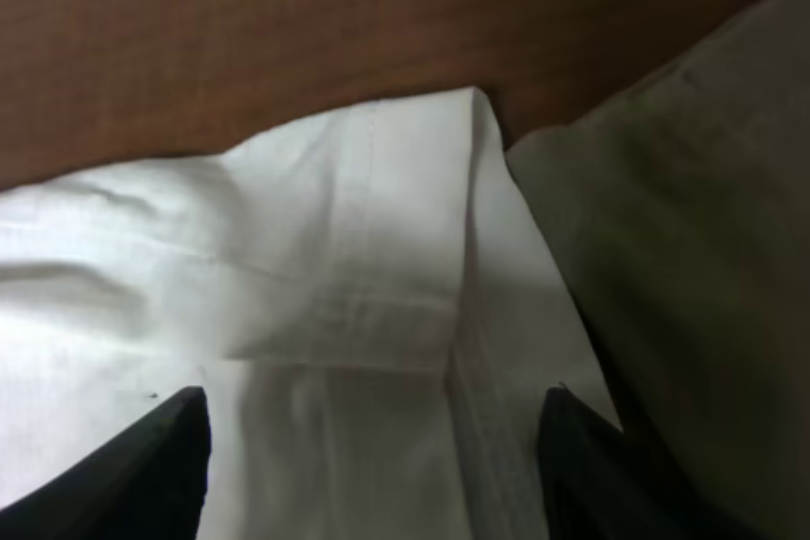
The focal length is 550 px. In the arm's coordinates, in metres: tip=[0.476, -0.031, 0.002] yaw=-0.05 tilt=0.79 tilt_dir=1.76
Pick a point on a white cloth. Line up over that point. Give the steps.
White cloth: pixel (308, 274)
Spot straight below the gripper: (384, 433)
Error right in the image ≈ -0.017 m
Error up in the image ≈ 0.031 m
Image right, in the arm's axes = (cos(yaw), sin(yaw)) = (cos(-0.05), sin(-0.05)) = (0.999, -0.050)
Image up, in the arm's axes = (-sin(yaw), cos(yaw)) = (0.050, 0.999)
Move = error right × image right + error up × image up = -0.017 × (0.999, -0.050) + 0.031 × (0.050, 0.999) = (-0.015, 0.032) m
Target = tip + move = (0.476, -0.031) + (-0.015, 0.032) = (0.461, 0.001) m
Length of the move = √((-0.015)² + 0.032²) = 0.035 m
Lined up before the move (within 0.02 m)? 0.035 ≥ 0.02, so no
